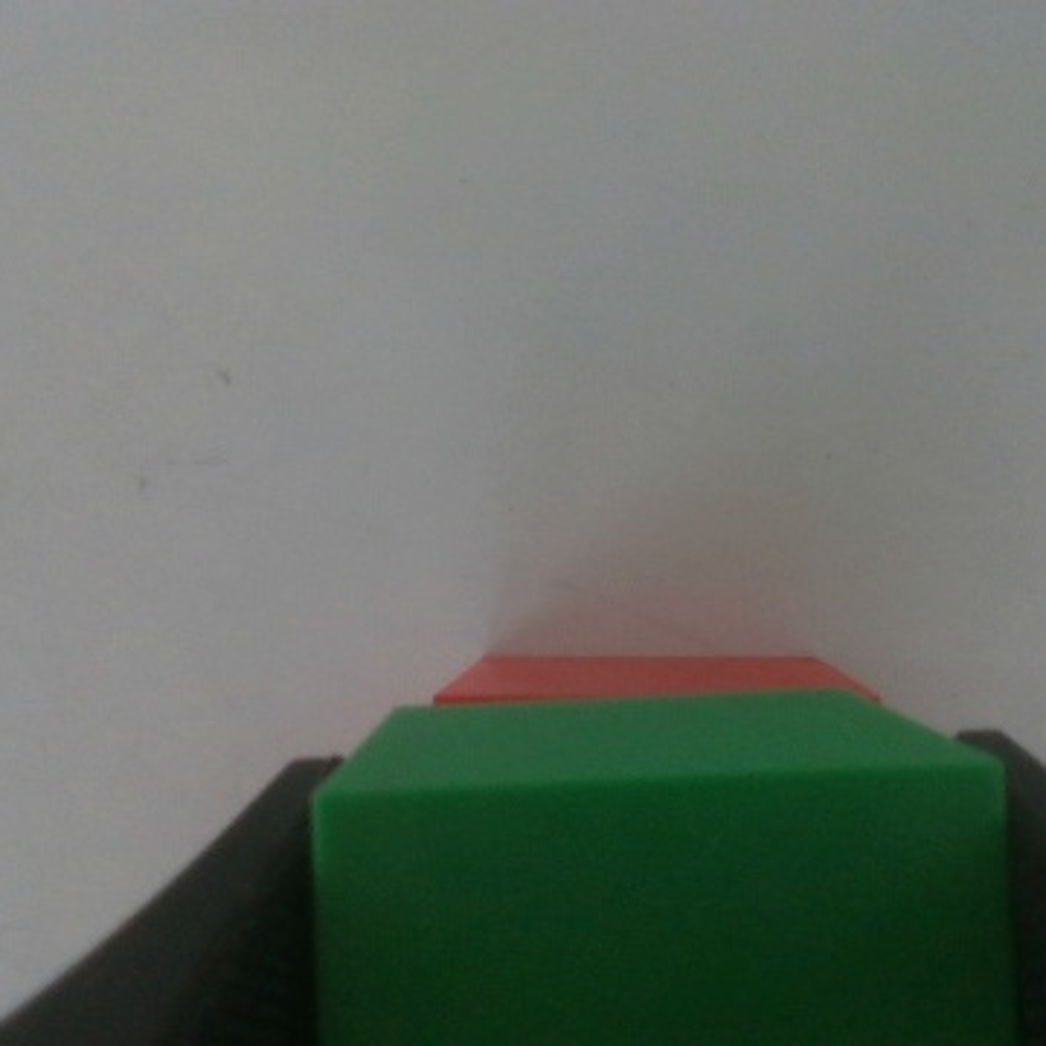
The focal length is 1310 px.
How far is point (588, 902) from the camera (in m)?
0.10
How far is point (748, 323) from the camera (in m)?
0.19
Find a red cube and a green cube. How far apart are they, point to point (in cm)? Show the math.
Red cube: pixel (652, 675), depth ≈ 18.5 cm
Green cube: pixel (666, 876), depth ≈ 10.3 cm
Gap in the image plane ≈ 0.7 cm
Depth gap = 18.5 - 10.3 = 8.2 cm
Total distance = sqrt(gap in the image plane^2 + depth gap^2) = sqrt(0.7^2 + 8.2^2) = 8.2 cm
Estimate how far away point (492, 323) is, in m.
0.19
